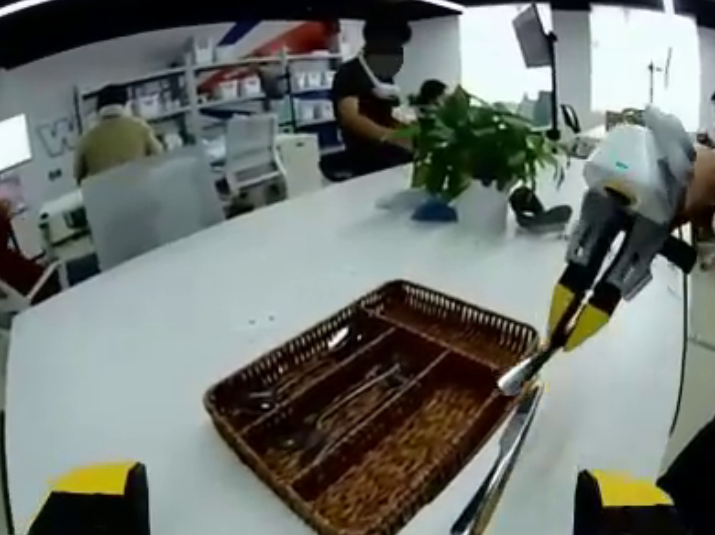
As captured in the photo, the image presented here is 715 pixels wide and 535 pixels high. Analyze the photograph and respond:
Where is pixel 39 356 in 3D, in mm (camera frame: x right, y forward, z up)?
(-635, 564, -165)

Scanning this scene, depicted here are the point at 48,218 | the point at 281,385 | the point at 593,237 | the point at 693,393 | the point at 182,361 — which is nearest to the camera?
the point at 593,237

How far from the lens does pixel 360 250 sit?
0.855 m

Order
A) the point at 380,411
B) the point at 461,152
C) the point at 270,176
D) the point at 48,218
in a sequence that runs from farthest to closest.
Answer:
the point at 270,176
the point at 48,218
the point at 461,152
the point at 380,411

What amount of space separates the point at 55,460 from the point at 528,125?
1.015 metres

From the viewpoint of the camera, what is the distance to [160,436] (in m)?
0.401

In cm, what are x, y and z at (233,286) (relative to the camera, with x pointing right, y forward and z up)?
(-24.8, 75.1, -3.7)

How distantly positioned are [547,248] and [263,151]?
97.63 inches

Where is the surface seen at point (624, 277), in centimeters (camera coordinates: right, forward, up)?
(21.5, 26.0, -0.6)

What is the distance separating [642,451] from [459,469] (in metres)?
0.216

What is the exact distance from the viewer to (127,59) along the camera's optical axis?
395.7cm

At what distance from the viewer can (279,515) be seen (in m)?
0.309

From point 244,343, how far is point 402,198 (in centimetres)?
75.0

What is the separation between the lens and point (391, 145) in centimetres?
166.1

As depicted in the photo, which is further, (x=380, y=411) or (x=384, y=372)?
(x=384, y=372)

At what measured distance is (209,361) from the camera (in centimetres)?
53.7

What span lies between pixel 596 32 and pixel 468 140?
5072mm

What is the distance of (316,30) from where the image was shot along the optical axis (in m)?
5.276

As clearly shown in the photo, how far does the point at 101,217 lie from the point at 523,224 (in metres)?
1.234

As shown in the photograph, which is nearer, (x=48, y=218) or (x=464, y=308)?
(x=464, y=308)

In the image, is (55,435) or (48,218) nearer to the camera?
(55,435)

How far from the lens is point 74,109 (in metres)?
3.756

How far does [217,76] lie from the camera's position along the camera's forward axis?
464.5 cm
